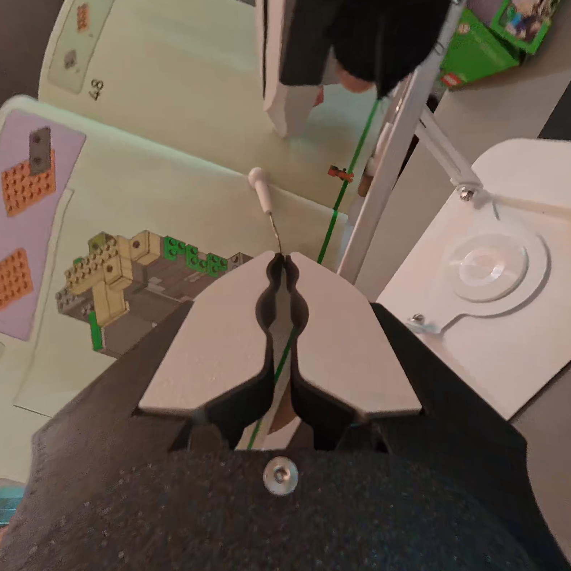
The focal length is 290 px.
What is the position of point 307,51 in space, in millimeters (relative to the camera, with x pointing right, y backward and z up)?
(6, -82, 68)

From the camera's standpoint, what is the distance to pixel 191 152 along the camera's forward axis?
15.2 centimetres

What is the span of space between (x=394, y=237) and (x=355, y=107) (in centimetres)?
23.9

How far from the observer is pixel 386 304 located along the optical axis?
338mm

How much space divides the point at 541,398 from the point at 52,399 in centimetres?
30.5

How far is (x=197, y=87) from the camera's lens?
14.7 centimetres

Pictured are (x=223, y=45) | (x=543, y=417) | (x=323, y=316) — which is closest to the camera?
(x=323, y=316)

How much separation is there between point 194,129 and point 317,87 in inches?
3.05

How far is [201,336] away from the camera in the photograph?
0.267 ft

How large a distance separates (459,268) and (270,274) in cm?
22.6

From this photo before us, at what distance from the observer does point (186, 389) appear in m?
0.068

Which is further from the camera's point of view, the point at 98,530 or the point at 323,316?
the point at 323,316

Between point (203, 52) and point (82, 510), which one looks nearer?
point (82, 510)

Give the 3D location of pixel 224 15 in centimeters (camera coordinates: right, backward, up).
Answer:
(-3.1, -14.3, 13.8)

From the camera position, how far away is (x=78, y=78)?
146 mm

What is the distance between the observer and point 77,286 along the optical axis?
15.0 cm

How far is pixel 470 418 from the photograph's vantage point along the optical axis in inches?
2.50

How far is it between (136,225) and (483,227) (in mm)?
282

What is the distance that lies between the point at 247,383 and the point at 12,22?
0.222 metres

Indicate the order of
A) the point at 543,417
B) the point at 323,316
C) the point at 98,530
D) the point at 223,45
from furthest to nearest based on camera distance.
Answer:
1. the point at 543,417
2. the point at 223,45
3. the point at 323,316
4. the point at 98,530

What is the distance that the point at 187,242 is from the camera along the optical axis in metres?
0.145

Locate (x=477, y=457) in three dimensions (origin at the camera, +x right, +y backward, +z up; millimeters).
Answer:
(37, -57, -33)
